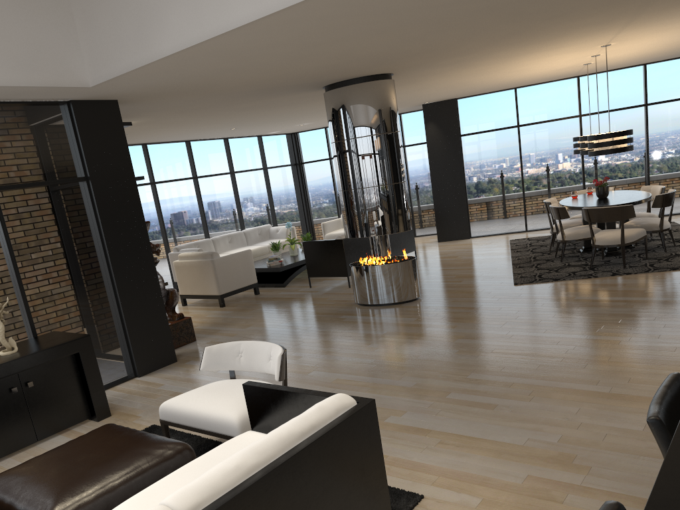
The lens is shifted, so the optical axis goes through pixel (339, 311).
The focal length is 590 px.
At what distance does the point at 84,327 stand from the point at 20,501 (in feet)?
10.1

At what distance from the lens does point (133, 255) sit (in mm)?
5940

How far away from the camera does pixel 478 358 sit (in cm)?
504

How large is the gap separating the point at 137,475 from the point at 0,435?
216cm

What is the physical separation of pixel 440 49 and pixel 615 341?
3.26 meters

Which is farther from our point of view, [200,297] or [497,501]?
[200,297]

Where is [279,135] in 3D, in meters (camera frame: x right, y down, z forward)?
(-1.38, -3.98, 13.29)

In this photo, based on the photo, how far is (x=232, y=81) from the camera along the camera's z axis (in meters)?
5.75

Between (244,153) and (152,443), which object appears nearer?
(152,443)

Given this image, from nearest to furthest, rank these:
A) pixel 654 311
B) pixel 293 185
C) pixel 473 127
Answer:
pixel 654 311
pixel 473 127
pixel 293 185

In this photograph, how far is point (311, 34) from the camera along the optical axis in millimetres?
4333

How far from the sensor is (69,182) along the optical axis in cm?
551

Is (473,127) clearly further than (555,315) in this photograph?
Yes

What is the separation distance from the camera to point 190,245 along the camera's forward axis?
36.2ft

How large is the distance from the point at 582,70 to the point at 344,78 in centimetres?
539

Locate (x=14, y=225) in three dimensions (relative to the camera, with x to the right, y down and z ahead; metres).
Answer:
(-2.85, -0.75, 5.14)

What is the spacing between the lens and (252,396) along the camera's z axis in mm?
3016

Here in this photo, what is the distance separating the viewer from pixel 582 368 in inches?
176

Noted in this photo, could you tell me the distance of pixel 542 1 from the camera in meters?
4.45

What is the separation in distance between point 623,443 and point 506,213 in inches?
352

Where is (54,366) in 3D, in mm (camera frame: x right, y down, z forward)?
(-2307, 445, 4743)

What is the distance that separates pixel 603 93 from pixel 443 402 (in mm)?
8880

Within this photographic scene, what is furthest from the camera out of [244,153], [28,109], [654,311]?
[244,153]
